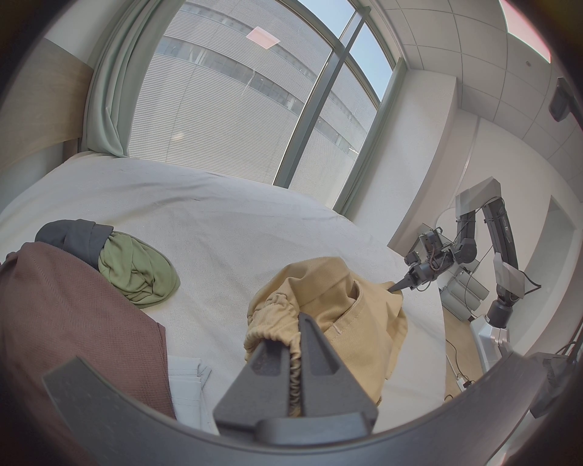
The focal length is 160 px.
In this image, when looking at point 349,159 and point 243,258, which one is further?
point 349,159

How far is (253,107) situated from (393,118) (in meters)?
1.866

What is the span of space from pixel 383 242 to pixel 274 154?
5.491 feet

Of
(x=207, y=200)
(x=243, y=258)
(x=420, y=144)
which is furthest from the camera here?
(x=420, y=144)

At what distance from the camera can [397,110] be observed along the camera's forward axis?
1.537m

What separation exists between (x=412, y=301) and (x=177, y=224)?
2.522ft

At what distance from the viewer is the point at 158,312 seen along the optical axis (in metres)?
0.155

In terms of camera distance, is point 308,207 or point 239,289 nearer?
point 239,289

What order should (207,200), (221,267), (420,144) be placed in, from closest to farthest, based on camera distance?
(221,267) < (207,200) < (420,144)

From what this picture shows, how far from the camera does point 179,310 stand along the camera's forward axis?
174mm

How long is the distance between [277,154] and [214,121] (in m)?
0.644

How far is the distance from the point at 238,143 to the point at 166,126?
1.815 ft

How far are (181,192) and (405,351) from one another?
79.0 centimetres

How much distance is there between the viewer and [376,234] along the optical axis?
1.916 meters

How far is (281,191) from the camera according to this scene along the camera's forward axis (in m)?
1.218

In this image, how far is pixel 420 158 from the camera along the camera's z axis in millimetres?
1472

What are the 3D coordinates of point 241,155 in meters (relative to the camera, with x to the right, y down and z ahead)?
(-0.413, -0.651, 1.194)

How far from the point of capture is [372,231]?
1.951 metres

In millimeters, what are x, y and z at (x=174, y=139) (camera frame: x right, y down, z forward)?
(-796, -645, 821)

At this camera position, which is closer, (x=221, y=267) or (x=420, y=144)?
(x=221, y=267)

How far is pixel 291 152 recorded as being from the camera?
4.571 feet

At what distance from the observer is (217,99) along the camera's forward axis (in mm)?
842

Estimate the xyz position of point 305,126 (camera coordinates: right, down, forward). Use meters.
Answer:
(0.130, -0.992, 1.278)
